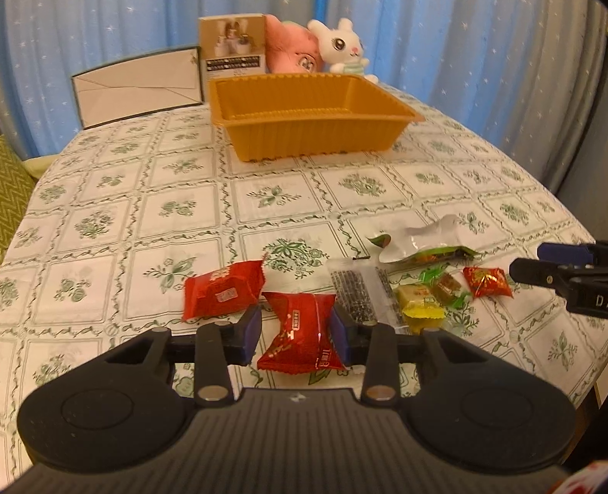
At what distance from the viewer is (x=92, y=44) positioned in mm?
562

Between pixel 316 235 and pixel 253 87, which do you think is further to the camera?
pixel 253 87

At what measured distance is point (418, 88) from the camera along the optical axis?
2.676 feet

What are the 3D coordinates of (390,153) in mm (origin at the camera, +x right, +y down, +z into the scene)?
(124, -133, 382)

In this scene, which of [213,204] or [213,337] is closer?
[213,337]

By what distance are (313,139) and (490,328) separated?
10.86 inches

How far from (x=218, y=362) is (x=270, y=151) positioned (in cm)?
29.4

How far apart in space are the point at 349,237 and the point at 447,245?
9.0 centimetres

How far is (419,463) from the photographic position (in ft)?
0.126

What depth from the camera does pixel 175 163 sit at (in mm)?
332

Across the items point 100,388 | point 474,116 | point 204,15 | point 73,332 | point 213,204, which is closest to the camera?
point 100,388

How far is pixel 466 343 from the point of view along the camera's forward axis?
0.079 m

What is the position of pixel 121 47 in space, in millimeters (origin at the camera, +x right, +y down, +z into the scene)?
(-569, -624, 596)

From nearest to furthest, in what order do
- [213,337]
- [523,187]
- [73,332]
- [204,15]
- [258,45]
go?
[213,337]
[73,332]
[523,187]
[258,45]
[204,15]

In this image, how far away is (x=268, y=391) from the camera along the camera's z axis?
0.200 ft

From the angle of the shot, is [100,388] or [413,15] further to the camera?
[413,15]

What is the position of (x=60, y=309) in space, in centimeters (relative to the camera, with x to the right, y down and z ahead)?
(-20.4, 5.4, 17.3)

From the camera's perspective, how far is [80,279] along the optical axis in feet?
0.647

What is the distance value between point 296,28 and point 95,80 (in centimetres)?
43.6

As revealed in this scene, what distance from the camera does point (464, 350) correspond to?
0.247 ft

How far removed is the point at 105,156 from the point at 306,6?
2.069ft

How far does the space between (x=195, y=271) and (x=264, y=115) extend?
32.7 centimetres

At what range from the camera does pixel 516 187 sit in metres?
0.356
